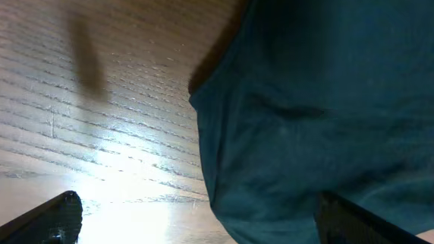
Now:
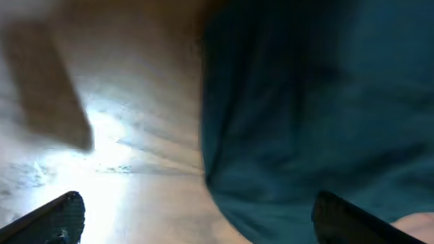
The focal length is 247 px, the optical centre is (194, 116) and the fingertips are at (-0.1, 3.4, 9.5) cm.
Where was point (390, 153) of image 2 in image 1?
[370, 173]
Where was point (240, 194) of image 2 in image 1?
[237, 214]
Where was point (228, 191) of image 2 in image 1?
[227, 213]
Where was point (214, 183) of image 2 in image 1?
[216, 207]
